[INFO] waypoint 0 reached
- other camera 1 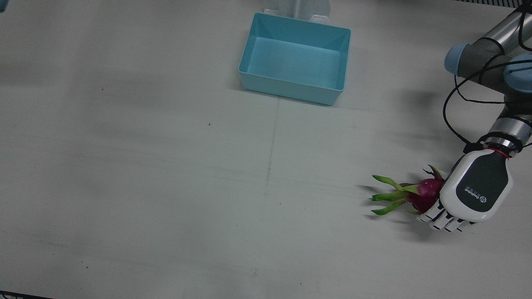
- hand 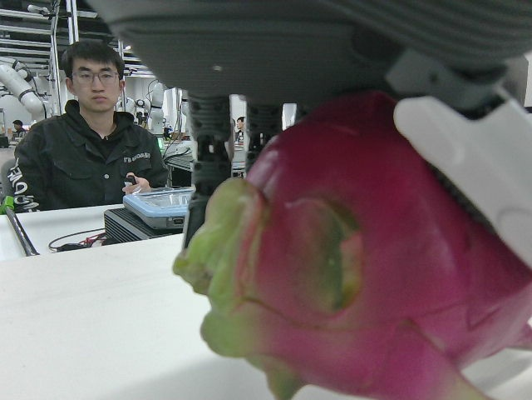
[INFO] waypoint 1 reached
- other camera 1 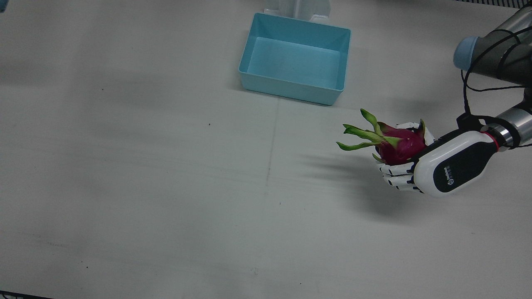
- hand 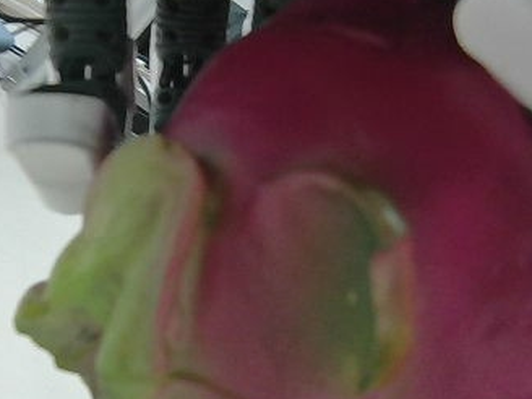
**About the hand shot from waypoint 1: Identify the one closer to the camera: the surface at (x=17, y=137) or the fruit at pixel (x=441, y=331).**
The fruit at pixel (x=441, y=331) is the nearer one.

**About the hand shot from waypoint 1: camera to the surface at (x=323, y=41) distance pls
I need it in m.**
Somewhere near 0.096 m.

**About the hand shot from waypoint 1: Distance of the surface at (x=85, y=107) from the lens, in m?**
Looks like 0.128 m.

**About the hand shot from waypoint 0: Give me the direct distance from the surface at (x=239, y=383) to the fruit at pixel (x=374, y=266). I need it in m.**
I'd say 0.164 m.

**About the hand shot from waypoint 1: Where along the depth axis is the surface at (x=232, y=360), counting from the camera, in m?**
Roughly 0.091 m from the viewpoint.

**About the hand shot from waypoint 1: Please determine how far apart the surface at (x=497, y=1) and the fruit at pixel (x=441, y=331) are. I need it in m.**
Looks like 0.037 m.

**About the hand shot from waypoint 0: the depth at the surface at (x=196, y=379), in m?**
Approximately 0.218 m.

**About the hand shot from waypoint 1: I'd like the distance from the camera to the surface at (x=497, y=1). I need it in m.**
0.081 m.

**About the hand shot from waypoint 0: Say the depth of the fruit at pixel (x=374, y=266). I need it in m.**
I'd say 0.083 m.

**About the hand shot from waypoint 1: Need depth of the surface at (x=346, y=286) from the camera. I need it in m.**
About 0.087 m from the camera.

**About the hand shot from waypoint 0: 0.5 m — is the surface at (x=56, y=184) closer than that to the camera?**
no

